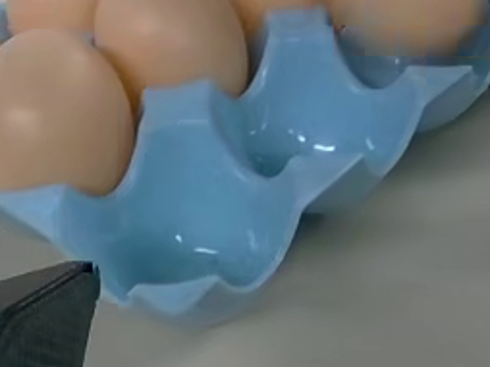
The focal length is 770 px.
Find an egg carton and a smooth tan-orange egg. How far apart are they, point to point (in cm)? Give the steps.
Egg carton: pixel (193, 232), depth: about 17.8 cm
Smooth tan-orange egg: pixel (168, 28), depth: about 19.1 cm
Gap across the image: about 5.2 cm
Depth gap = 19.1 - 17.8 = 1.3 cm
Straight-line distance = sqrt(gap across the image^2 + depth gap^2) = sqrt(5.2^2 + 1.3^2) = 5.4 cm
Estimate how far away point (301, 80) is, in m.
0.19
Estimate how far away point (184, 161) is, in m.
0.18
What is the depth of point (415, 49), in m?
0.21
